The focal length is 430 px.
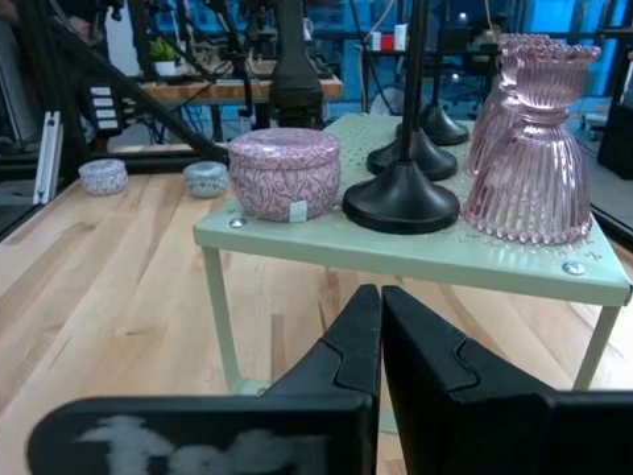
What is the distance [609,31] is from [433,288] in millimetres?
4570

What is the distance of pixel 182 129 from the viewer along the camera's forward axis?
71.1 centimetres

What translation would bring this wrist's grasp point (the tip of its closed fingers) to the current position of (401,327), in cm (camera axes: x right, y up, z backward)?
(-0.2, 0.1, 2.5)

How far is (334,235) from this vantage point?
22.5cm

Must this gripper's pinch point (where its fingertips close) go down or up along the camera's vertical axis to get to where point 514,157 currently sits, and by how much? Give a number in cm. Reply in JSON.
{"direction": "up", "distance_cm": 5.9}

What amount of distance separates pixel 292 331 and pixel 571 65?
0.906ft

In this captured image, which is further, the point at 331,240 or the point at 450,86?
the point at 450,86

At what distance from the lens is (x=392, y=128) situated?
1.417ft

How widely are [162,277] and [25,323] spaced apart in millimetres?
118

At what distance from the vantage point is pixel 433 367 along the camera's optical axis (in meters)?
0.067

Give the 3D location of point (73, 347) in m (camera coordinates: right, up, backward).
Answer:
(-0.195, -0.089, -0.360)

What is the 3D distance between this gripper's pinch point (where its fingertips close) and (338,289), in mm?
316

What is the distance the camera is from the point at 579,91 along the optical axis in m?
0.196

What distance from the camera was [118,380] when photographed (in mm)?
327

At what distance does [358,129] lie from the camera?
42.6 centimetres

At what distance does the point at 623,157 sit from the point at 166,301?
3543mm

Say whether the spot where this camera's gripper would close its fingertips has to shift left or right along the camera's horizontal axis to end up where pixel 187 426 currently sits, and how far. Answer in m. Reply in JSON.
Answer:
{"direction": "left", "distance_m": 0.029}

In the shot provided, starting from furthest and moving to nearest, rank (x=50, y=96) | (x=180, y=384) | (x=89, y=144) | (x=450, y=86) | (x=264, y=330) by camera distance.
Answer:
(x=450, y=86)
(x=89, y=144)
(x=50, y=96)
(x=264, y=330)
(x=180, y=384)

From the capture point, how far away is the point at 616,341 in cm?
33.6

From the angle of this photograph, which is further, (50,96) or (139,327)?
(50,96)

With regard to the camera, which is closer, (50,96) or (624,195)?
(50,96)

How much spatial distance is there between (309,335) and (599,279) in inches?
9.19

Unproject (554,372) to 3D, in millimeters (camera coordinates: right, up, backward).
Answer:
(179, -102, -310)

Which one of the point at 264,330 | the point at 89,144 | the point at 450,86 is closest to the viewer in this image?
the point at 264,330

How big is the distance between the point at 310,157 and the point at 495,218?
0.100m

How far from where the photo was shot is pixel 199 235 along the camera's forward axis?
0.242 meters

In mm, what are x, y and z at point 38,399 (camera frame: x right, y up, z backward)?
(-193, -113, -313)
